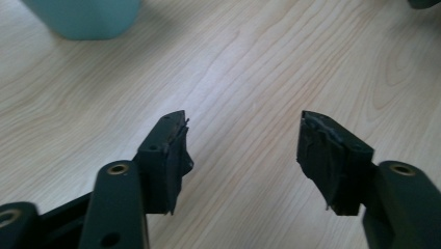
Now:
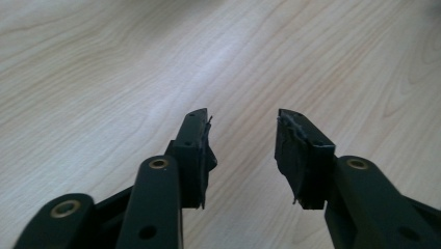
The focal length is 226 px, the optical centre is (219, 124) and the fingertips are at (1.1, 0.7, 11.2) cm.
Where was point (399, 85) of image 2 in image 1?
[365, 112]
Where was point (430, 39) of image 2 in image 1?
[391, 60]
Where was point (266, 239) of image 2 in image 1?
out of view
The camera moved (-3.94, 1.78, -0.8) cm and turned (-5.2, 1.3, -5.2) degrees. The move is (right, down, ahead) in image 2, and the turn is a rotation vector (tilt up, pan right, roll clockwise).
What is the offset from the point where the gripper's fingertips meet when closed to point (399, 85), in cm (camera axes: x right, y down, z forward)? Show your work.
Same point in image 1: (365, 112)
Lens distortion: small
Without the rotation = (365, 112) rotated by (5.2, -1.3, 5.2) degrees = (360, 105)
Shift in x = 360 − 399 = -39 px
Pixels from centre = 360 − 219 = 141 px
Depth = (focal length × move right − pixels from centre × move ahead) / shift = (226 × (-3.94) − 141 × (-0.8)) / (-39) = (-890.44 − (-112.8)) / (-39) = -777.64 / (-39) = 19.9 cm
Right of the camera ≈ 16.1 cm
Down from the camera ≈ -3.4 cm
From the fingertips = (right, down, depth) − fingertips = (16.1, -3.4, 19.9) − (1.1, 0.7, 11.2) = (15.0, -4.1, 8.7) cm
Between the fingers? no
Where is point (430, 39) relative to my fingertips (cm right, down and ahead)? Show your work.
Same point in image 1: (391, 60)
Lens distortion: small
Without the rotation = (391, 60) rotated by (5.2, -1.3, 5.2) degrees = (394, 55)
Shift in x = 394 − 430 = -36 px
Pixels from centre = 394 − 219 = 175 px
Depth = (focal length × move right − pixels from centre × move ahead) / shift = (226 × (-3.94) − 175 × (-0.8)) / (-36) = (-890.44 − (-140)) / (-36) = -750.44 / (-36) = 20.8 cm
Right of the camera ≈ 19.6 cm
Down from the camera ≈ -7.8 cm
From the fingertips = (right, down, depth) − fingertips = (19.6, -7.8, 20.8) − (1.1, 0.7, 11.2) = (18.5, -8.5, 9.6) cm
Between the fingers? no
